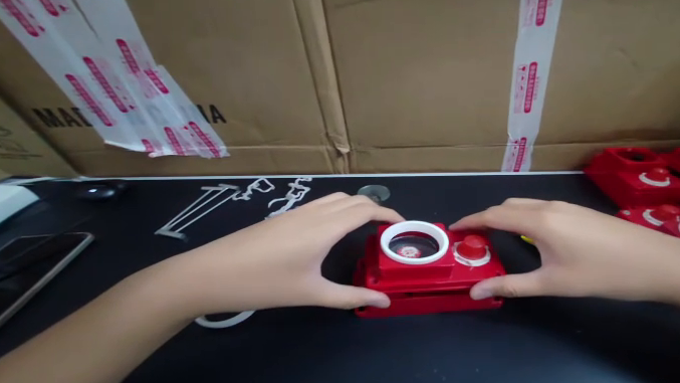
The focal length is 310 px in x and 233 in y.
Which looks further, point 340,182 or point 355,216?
point 340,182

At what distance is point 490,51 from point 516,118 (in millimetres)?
120

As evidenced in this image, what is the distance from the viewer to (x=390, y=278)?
0.771ft

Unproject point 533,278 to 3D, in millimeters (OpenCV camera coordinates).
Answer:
(135, 82, 198)

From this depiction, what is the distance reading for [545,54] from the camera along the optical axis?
31.4 centimetres

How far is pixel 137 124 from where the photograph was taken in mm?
477

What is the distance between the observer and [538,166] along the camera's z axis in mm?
431

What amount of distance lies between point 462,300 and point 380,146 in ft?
0.947

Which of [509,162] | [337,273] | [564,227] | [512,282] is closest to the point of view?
[564,227]

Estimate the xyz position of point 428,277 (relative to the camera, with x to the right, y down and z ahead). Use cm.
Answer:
(6.8, 8.7, 23.3)

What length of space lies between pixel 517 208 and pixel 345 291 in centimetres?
15.2

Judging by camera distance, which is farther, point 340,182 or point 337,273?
point 340,182

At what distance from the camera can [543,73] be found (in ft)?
1.083

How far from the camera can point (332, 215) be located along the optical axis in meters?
0.242

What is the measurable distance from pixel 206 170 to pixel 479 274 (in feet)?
1.470

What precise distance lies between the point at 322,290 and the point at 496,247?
0.524 feet

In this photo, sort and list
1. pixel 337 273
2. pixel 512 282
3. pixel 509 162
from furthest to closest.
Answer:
pixel 509 162, pixel 337 273, pixel 512 282

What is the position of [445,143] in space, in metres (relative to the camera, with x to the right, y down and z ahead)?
(0.151, -0.089, 0.424)

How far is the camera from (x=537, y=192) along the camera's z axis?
18.31 inches

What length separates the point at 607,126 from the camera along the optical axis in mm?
365

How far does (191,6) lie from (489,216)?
405 millimetres

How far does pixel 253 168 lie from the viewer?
0.519 metres
